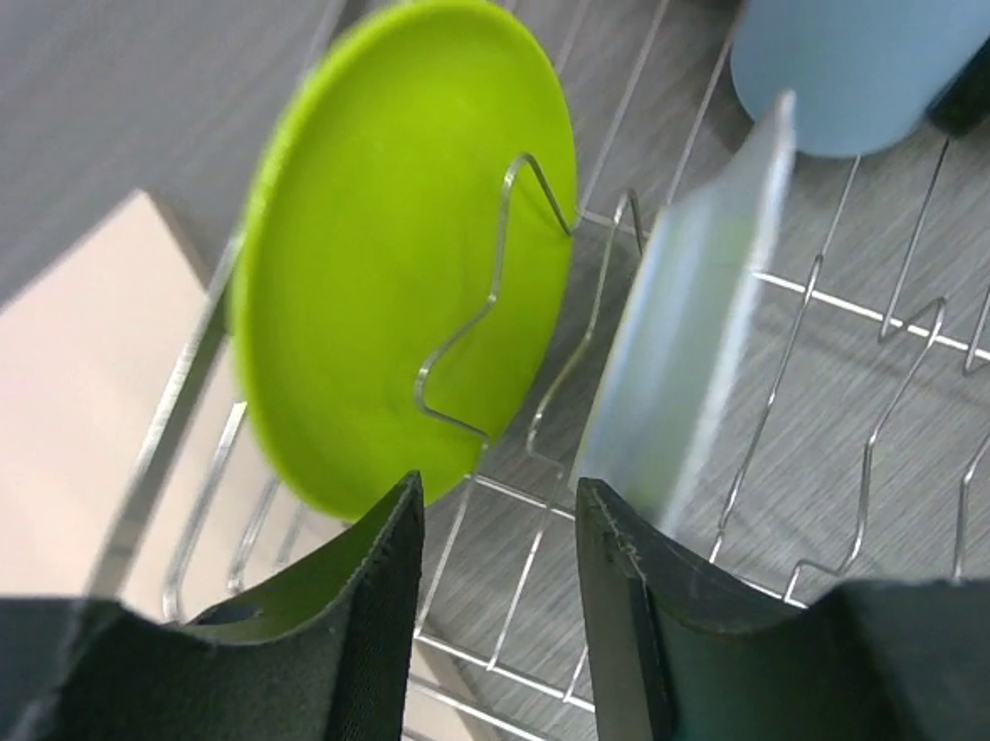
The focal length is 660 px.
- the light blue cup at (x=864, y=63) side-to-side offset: Right 10.8 centimetres
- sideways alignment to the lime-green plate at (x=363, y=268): Left 3.7 centimetres
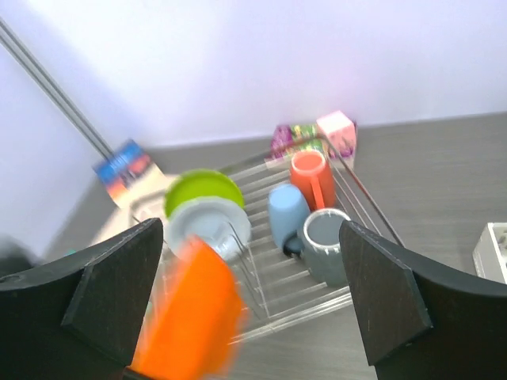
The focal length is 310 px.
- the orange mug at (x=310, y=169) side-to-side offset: Right 9.4 centimetres
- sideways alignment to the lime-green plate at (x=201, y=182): Left 9.6 centimetres
